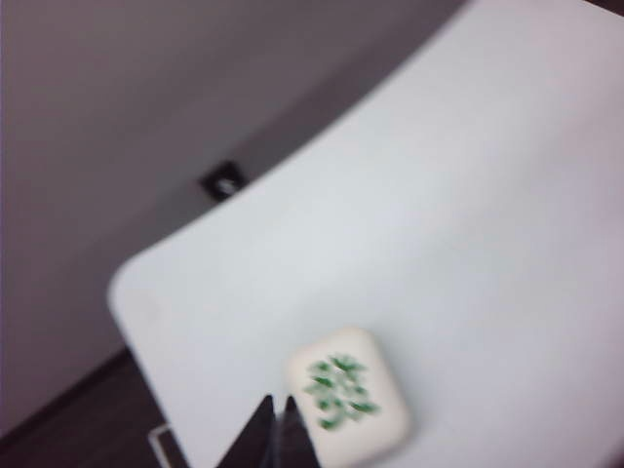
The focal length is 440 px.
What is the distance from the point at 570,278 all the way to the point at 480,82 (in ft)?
0.900

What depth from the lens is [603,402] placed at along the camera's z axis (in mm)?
369

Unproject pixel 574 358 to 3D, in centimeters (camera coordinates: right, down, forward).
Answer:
(22.3, 10.8, 39.0)

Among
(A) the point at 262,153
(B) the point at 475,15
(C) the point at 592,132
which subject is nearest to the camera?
(C) the point at 592,132

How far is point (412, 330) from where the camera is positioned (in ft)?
1.428

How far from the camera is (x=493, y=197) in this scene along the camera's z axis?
48.3 centimetres

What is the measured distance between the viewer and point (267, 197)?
55.8 cm

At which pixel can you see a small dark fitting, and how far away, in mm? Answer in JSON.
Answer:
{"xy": [221, 184], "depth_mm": 985}

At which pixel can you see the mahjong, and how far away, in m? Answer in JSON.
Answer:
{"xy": [346, 394], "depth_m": 0.361}

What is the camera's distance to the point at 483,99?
1.797ft

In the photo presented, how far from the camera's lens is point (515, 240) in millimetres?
454

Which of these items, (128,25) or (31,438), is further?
(31,438)

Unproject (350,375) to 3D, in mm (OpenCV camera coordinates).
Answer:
(25, 117, 368)

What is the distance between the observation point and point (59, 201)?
0.778 metres

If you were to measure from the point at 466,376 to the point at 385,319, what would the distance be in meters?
0.091

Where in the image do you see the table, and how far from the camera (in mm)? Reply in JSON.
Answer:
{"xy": [439, 244], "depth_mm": 472}

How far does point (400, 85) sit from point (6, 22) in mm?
506

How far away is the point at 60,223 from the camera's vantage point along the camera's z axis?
81.2 centimetres

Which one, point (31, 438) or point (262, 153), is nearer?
point (262, 153)

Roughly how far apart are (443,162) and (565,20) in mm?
265
